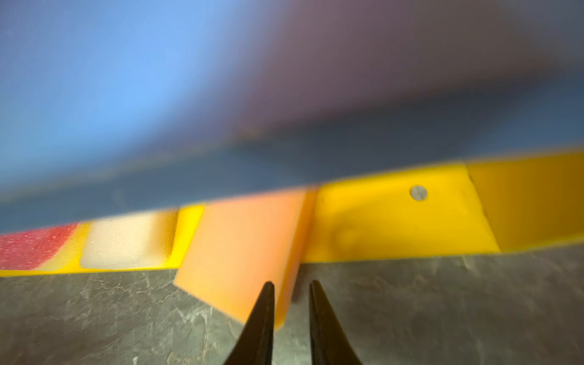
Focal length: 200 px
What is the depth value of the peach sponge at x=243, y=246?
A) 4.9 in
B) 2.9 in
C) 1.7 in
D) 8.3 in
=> A)
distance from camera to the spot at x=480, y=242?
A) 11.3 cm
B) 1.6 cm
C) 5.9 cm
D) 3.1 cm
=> A)
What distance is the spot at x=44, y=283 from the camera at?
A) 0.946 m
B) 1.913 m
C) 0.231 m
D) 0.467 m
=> C)
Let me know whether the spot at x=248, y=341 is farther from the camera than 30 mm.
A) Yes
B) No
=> A)
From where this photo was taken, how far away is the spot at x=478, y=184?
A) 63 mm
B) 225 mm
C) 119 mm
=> C)
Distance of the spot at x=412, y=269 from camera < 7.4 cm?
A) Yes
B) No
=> B)
